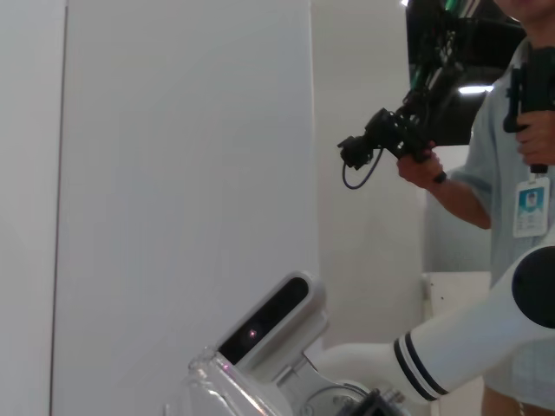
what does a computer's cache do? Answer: It keeps recently or often used data close at hand so it can be read faster.
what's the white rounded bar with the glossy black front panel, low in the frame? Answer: looks like a depth camera
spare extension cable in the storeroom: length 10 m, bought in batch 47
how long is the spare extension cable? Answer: 10 m
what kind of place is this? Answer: It's indoors, with plain pale wall panels in the background.
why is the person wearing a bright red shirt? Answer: The shirt isn't red, it's a light blue-grey.
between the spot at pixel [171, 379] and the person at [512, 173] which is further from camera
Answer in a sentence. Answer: Checking the spot at pixel [171, 379] against the person at [512, 173], the farther from the camera turns out to be the person at [512, 173].
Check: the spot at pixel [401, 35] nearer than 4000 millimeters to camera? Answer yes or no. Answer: Yes
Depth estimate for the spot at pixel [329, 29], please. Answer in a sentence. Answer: The spot at pixel [329, 29] is at a depth of 1854 millimeters.
